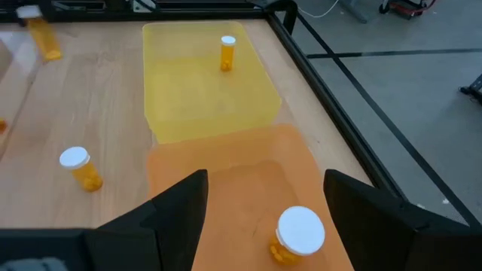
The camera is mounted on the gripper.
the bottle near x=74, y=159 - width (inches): 1.0
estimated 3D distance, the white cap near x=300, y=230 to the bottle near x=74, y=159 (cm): 24.3
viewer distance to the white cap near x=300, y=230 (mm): 227
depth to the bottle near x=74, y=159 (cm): 25.8
